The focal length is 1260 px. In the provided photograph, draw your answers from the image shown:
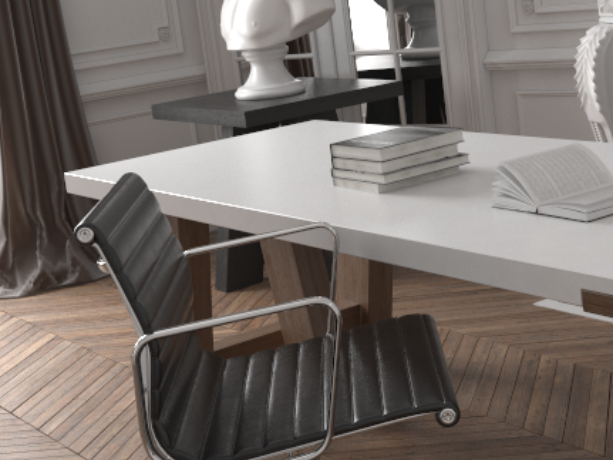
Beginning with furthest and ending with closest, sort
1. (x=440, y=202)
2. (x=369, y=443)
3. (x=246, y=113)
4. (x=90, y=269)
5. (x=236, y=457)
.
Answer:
1. (x=90, y=269)
2. (x=246, y=113)
3. (x=369, y=443)
4. (x=440, y=202)
5. (x=236, y=457)

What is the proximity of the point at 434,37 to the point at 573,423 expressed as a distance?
2302 mm

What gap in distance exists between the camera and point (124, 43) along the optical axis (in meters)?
5.92

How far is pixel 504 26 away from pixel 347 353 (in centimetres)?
290

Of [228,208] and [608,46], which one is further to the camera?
[608,46]

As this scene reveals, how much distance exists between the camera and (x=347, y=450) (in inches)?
132

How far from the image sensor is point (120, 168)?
12.1 ft

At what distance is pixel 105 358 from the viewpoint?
4447 mm

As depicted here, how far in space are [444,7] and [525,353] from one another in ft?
5.86

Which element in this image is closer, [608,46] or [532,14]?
[608,46]

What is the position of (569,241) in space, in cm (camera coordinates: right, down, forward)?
(47, 2, 222)

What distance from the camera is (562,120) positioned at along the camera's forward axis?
4963mm

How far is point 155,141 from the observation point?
6.07 metres

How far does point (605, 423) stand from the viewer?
329 cm

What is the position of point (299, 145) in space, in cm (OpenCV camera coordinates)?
(-2, -25, 369)

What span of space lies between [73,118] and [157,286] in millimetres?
3631

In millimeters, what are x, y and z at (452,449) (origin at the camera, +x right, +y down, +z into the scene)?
(382, 569, 3273)

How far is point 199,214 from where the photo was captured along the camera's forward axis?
3085 millimetres

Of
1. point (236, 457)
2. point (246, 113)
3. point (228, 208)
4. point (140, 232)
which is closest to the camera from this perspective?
point (236, 457)

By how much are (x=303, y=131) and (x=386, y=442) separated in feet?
3.54

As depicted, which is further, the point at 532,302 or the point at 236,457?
the point at 532,302

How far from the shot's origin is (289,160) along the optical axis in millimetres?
3465

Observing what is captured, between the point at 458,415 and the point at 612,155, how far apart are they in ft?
3.62
